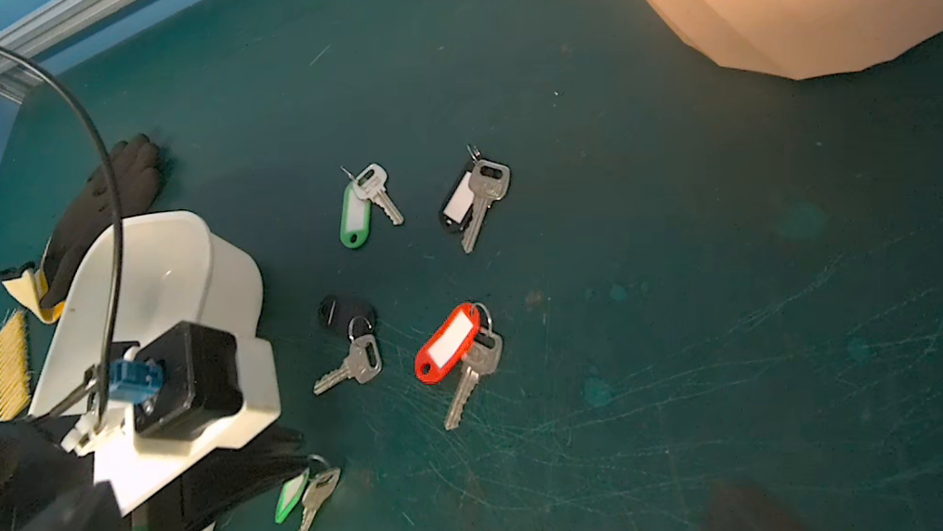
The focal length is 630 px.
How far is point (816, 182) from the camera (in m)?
0.28
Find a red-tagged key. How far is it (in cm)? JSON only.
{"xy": [450, 343], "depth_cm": 35.6}
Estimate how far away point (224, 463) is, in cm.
29.4
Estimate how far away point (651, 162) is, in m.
0.33
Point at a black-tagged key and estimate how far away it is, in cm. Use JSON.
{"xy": [345, 312], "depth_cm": 40.9}
